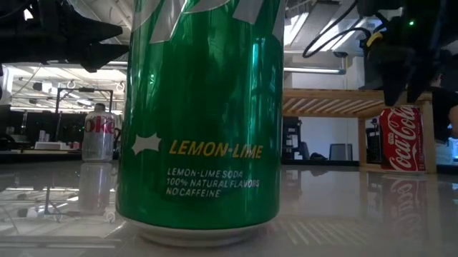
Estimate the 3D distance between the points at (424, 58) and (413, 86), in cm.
5.1
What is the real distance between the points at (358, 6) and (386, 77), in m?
0.128
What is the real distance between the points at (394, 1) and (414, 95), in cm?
18.5
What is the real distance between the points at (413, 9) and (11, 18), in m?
0.656
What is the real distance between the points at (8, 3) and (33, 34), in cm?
6.9
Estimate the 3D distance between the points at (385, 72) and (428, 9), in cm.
10.6
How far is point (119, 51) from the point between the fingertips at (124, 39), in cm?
3.9
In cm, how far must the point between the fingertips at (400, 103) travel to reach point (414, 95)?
4.1
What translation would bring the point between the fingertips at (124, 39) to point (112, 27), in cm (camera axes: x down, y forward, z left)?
-0.4, -4.3, 0.0
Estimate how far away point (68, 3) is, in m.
0.419
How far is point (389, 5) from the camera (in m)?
0.366
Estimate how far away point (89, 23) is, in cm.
37.6
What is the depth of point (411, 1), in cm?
37.4
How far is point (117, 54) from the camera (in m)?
0.463
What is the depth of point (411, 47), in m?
0.349
